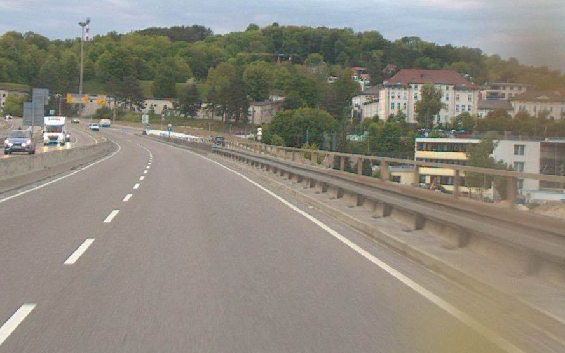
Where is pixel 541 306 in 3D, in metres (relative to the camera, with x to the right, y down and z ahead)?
(2.11, 1.01, 8.62)

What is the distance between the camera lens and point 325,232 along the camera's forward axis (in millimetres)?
16611

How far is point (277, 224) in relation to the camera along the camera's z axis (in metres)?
17.9

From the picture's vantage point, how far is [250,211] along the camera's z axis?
21222 millimetres

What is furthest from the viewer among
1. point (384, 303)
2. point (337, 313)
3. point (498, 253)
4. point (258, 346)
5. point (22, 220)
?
point (22, 220)

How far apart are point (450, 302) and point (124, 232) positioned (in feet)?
24.4

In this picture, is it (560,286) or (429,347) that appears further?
(560,286)

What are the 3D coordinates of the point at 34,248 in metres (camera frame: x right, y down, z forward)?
(-3.32, 0.93, 13.63)

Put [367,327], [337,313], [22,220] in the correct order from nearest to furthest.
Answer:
[367,327]
[337,313]
[22,220]

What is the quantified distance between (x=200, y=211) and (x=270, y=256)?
755 cm

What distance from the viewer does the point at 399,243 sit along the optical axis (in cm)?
1424

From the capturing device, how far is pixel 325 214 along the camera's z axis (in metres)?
20.1

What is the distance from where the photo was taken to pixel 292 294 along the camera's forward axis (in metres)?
9.92

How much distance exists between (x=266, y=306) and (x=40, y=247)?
5475 mm

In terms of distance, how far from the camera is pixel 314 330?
322 inches

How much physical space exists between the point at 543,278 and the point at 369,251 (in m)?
4.06

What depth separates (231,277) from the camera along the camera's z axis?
11.1 metres

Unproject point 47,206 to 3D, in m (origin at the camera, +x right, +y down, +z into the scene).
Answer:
(-5.02, 0.61, 21.69)

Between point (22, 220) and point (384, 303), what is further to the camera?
point (22, 220)

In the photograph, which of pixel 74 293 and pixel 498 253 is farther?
pixel 498 253

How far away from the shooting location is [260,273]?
11560 mm

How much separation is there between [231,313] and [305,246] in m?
5.67

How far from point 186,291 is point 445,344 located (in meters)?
3.23
